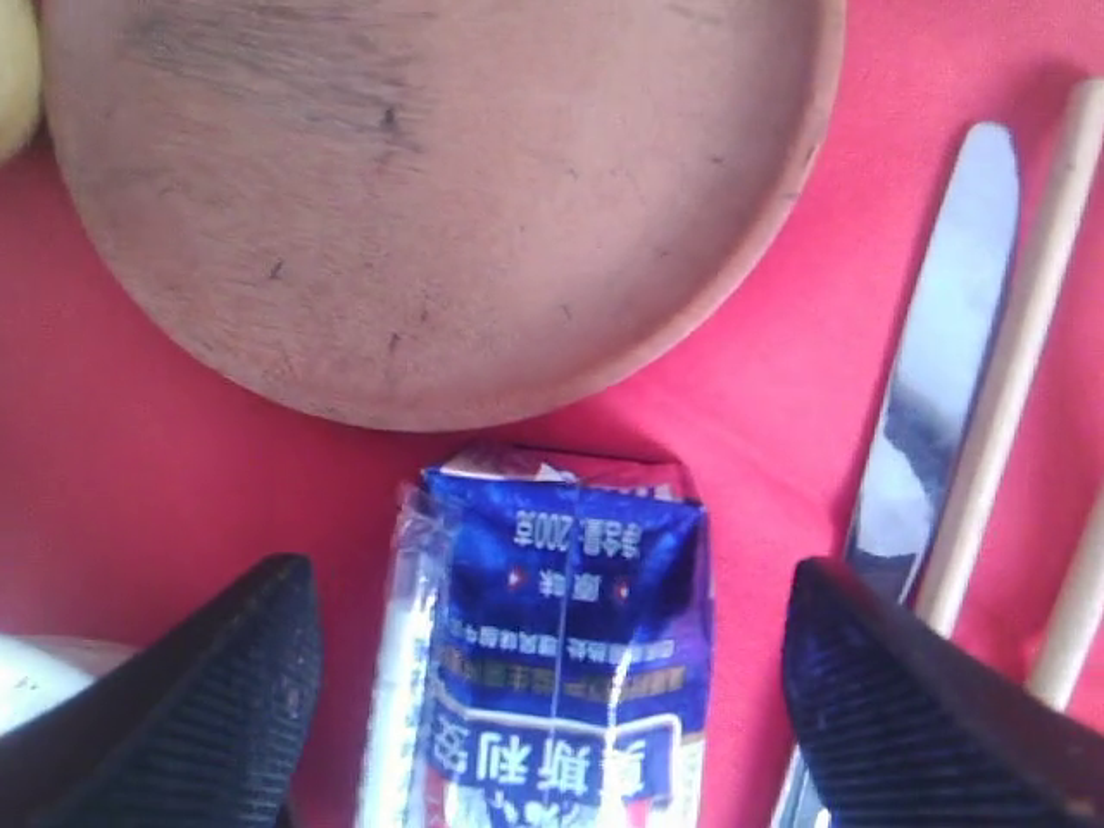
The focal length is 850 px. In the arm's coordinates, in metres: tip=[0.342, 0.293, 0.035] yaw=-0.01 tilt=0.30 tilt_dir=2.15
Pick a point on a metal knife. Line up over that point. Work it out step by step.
Metal knife: pixel (956, 306)
Where the gripper would land: (560, 615)
Gap right in the image ~ 0.065 m
Gap up in the image ~ 0.045 m
Image right, in the arm's axes = (cos(yaw), sin(yaw)) = (cos(-0.01), sin(-0.01)) = (1.000, -0.010)
Image up, in the arm's axes = (-sin(yaw), cos(yaw)) = (0.010, 1.000)
Move = gap right * image right + gap up * image up = 0.065 * (1.000, -0.010) + 0.045 * (0.010, 1.000) = (0.065, 0.044) m
New position = tip + move = (0.342, 0.293) + (0.065, 0.044) = (0.407, 0.337) m
Distance to move = sqrt(0.065**2 + 0.044**2) = 0.078 m
Lined up to begin with (within 0.02 m)? 0.078 >= 0.02, so no
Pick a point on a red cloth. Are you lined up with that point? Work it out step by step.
Red cloth: pixel (150, 478)
Where the gripper would land: (560, 615)
Gap right in the image ~ -0.092 m
Gap up in the image ~ 0.005 m
Image right, in the arm's axes = (cos(yaw), sin(yaw)) = (cos(-0.01), sin(-0.01)) = (1.000, -0.010)
Image up, in the arm's axes = (-sin(yaw), cos(yaw)) = (0.010, 1.000)
Move = gap right * image right + gap up * image up = -0.092 * (1.000, -0.010) + 0.005 * (0.010, 1.000) = (-0.092, 0.006) m
New position = tip + move = (0.342, 0.293) + (-0.092, 0.006) = (0.250, 0.299) m
Distance to move = sqrt((-0.092)**2 + 0.006**2) = 0.092 m
Lined up (within 0.02 m)? 0.092 >= 0.02, so no
